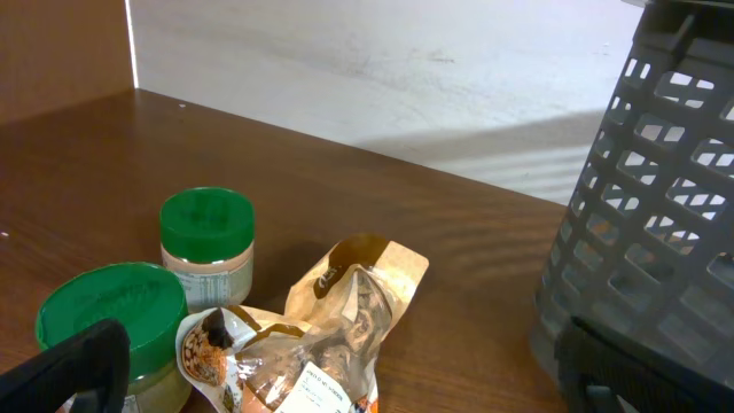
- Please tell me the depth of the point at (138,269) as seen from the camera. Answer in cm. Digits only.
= 21.6
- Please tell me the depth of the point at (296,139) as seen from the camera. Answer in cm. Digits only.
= 62.0
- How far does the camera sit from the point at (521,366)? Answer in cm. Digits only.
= 31.5
